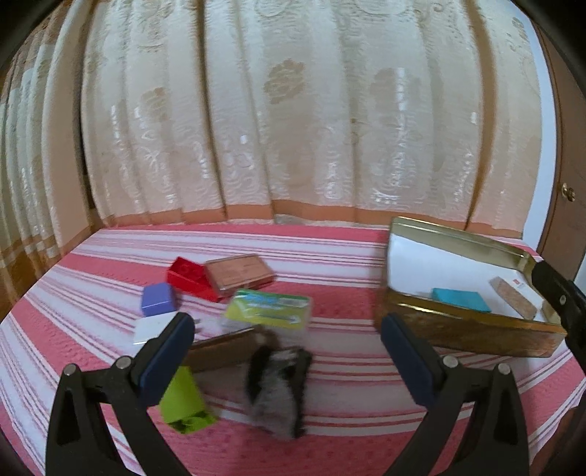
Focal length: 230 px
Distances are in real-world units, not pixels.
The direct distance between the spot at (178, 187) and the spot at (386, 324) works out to 431 mm.
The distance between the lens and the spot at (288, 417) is 106 mm.
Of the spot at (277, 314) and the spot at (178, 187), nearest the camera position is the spot at (277, 314).
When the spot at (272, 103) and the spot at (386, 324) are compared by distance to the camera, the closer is the spot at (386, 324).
